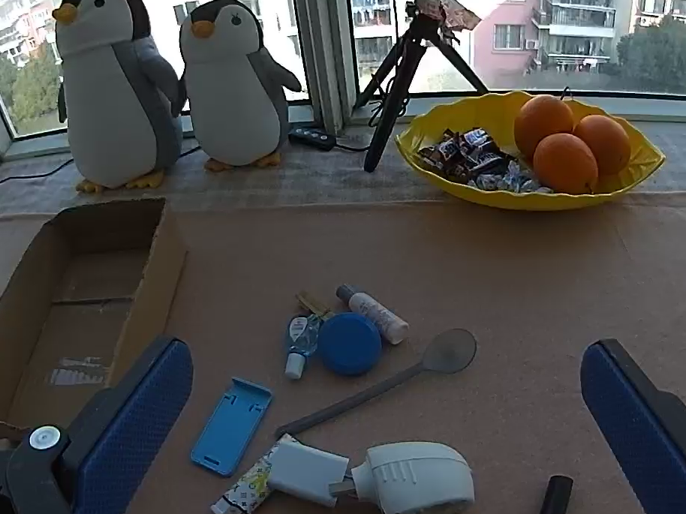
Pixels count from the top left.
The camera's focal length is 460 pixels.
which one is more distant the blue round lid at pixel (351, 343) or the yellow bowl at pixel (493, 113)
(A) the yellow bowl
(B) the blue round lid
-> A
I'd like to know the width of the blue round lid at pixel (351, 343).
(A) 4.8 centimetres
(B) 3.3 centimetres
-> A
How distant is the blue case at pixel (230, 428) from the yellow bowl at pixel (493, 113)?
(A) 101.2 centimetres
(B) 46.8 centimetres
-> B
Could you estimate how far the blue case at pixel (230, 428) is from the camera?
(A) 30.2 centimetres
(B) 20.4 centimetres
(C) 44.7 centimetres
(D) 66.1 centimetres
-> A
